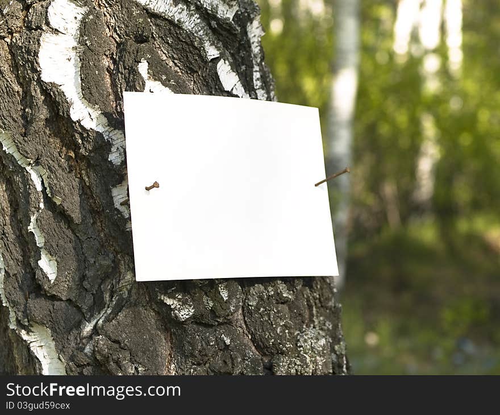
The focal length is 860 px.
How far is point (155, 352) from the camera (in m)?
0.868
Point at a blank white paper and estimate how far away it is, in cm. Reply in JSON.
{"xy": [226, 187], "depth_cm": 86.3}
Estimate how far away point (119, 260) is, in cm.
86.8
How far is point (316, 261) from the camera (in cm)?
89.9
